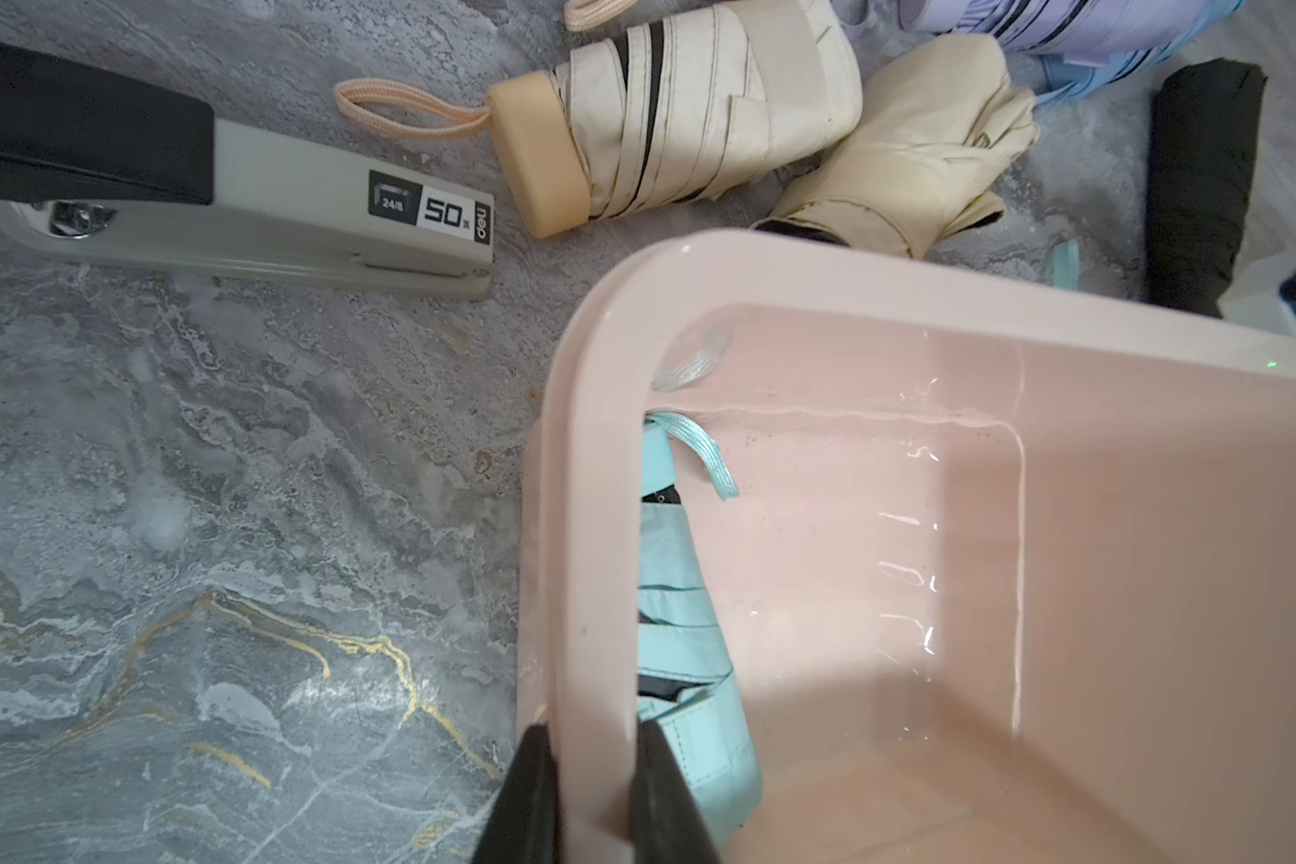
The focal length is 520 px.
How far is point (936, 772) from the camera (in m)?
0.262
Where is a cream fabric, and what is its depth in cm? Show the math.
Position in the image: (894, 193)
Edges: (863, 113), (996, 214)
Size in the image = sqrt((996 - 863)^2 + (214 - 113)^2) = 167 px
True size ≈ 7.2 cm
Depth = focal length * true size / size in the image = 520 * 7.2 / 167 = 22.4 cm
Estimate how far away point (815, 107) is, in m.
0.215
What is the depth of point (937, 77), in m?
0.221
